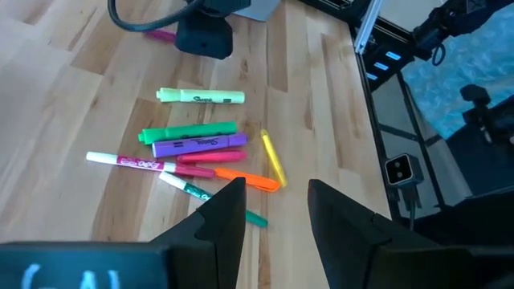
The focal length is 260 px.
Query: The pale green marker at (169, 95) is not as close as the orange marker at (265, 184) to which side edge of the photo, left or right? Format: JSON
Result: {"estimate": "right"}
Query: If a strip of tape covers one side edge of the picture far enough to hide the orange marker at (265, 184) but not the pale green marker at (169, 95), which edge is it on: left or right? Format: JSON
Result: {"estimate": "right"}
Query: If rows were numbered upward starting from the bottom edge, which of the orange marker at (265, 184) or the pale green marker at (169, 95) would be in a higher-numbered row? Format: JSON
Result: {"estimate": "the pale green marker"}
